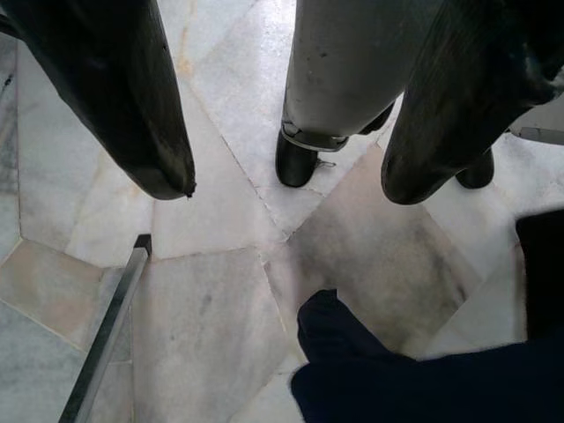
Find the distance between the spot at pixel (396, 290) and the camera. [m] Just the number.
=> 0.618
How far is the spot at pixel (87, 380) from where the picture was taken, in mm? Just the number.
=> 390
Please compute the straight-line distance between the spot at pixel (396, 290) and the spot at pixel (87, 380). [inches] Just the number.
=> 18.8
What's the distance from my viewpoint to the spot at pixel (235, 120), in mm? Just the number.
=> 615
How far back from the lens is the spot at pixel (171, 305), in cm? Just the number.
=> 61.7
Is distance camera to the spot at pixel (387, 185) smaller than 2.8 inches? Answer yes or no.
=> No
